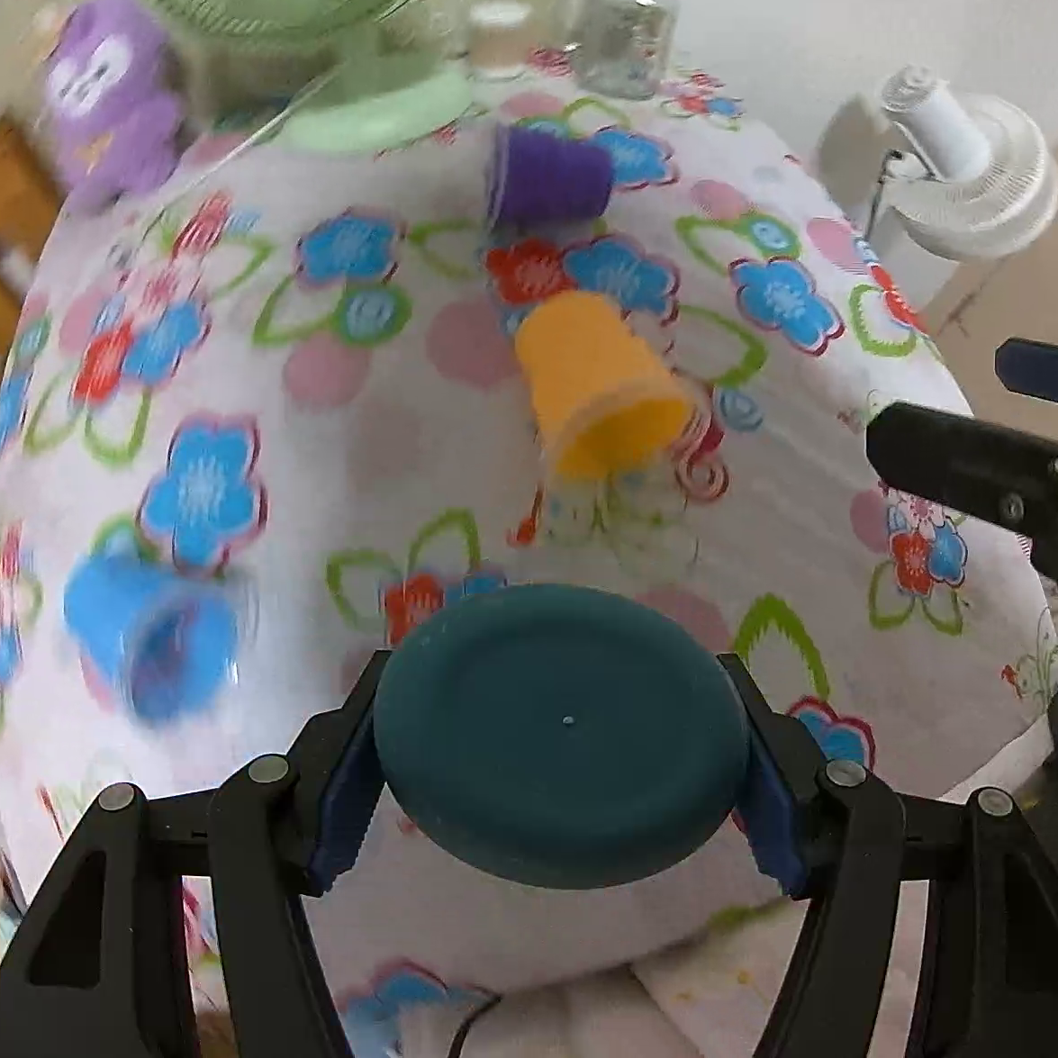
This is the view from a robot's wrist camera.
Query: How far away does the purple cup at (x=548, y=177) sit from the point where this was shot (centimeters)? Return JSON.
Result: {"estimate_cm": 28.2}
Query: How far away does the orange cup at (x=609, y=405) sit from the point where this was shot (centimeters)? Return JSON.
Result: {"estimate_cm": 21.3}
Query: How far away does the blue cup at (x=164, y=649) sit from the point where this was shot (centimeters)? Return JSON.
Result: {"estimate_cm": 21.9}
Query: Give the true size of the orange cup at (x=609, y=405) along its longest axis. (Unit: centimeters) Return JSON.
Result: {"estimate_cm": 8.8}
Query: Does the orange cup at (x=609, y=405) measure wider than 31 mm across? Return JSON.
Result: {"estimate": true}
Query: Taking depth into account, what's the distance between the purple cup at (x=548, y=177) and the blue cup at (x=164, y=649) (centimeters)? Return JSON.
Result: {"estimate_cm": 33.2}
